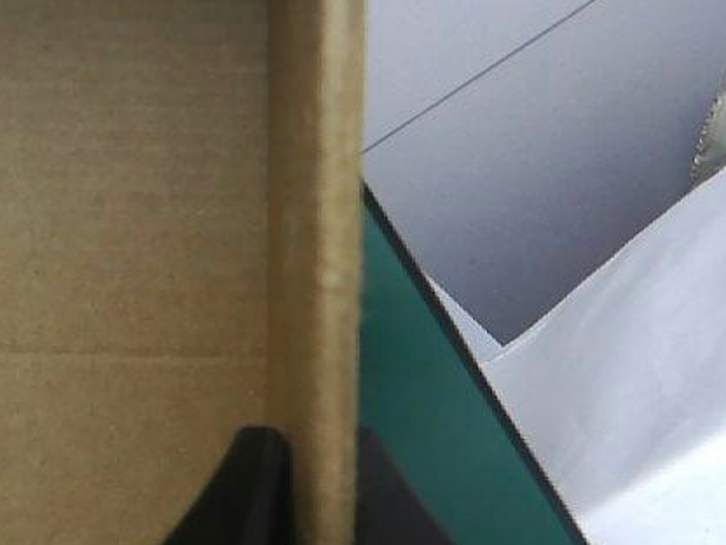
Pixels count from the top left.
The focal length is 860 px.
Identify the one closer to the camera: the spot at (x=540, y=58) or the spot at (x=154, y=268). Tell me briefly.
That's the spot at (x=154, y=268).

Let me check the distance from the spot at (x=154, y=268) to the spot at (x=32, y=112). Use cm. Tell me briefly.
About 4.1 cm apart.

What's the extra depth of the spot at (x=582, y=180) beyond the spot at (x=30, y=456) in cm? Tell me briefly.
The spot at (x=582, y=180) sits 39.5 cm further back.

